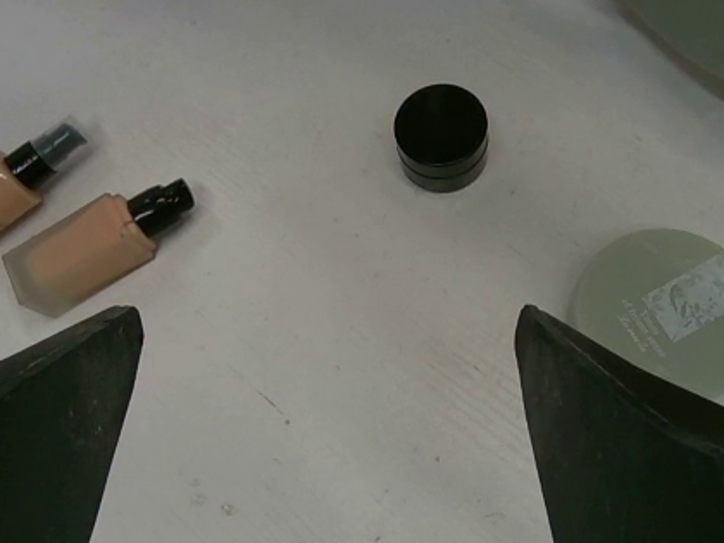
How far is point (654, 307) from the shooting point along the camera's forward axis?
284mm

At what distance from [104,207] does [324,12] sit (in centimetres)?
16.9

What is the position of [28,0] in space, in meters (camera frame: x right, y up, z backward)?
(-0.219, 0.178, -0.432)

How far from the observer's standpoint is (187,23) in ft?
1.329

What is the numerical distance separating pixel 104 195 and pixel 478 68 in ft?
0.686

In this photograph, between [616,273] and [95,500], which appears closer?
[95,500]

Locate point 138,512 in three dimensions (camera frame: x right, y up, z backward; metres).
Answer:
(-0.106, -0.115, -0.323)

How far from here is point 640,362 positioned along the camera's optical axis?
279 mm

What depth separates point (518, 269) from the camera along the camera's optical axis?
328mm

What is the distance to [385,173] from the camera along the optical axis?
1.163 feet

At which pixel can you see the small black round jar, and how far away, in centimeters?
(440, 137), 32.1 centimeters

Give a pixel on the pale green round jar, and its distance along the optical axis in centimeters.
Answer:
(671, 311), 28.3 centimeters

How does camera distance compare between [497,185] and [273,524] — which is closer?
[273,524]

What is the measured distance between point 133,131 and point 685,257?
0.298m

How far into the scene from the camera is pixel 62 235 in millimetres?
340

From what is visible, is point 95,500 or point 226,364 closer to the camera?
point 95,500

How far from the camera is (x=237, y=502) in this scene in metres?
0.317

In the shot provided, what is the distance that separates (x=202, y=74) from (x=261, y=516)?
0.246m

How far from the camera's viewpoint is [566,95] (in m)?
0.351
